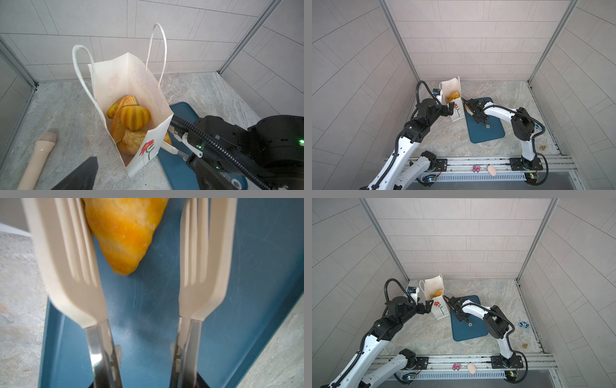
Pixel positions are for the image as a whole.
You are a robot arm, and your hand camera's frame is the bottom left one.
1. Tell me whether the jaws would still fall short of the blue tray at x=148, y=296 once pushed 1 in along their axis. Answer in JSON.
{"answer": true}
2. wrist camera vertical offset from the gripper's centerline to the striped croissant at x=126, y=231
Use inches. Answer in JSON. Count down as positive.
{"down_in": -3.7}
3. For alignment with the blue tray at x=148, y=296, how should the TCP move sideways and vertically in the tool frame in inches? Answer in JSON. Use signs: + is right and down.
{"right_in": 0.1, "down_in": -1.5}
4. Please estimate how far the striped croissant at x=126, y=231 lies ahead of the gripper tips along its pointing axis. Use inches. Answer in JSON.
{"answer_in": 0.6}
